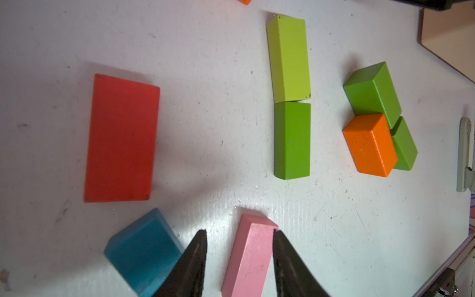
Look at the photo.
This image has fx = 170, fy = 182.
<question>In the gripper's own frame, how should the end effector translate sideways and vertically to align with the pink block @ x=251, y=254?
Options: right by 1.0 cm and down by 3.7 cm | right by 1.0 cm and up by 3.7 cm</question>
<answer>right by 1.0 cm and down by 3.7 cm</answer>
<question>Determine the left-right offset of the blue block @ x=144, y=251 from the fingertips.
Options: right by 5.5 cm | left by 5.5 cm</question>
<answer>left by 5.5 cm</answer>
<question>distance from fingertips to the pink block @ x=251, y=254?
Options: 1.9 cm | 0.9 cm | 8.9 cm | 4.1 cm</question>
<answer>4.1 cm</answer>
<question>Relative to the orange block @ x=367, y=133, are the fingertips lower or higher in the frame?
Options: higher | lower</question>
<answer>lower</answer>
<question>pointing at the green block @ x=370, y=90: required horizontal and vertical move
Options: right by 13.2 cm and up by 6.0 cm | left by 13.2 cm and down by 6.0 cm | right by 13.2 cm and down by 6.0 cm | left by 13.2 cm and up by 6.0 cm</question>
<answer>right by 13.2 cm and up by 6.0 cm</answer>
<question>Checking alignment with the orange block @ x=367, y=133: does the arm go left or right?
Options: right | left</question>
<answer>right</answer>
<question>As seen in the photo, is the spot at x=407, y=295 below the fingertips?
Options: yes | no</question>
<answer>yes</answer>
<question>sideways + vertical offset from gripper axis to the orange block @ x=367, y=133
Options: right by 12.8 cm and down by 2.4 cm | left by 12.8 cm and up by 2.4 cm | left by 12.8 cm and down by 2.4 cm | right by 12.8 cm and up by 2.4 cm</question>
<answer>right by 12.8 cm and up by 2.4 cm</answer>
